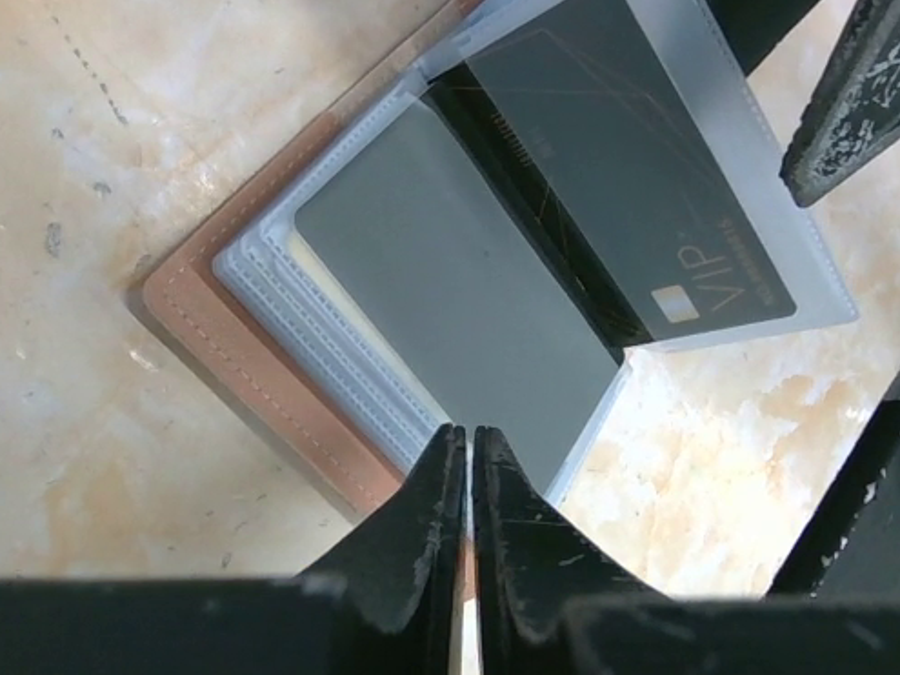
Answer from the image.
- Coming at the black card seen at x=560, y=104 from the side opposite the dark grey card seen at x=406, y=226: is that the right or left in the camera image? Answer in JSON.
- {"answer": "right"}
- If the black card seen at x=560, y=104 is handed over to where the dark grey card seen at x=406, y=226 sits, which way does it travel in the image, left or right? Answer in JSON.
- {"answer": "left"}
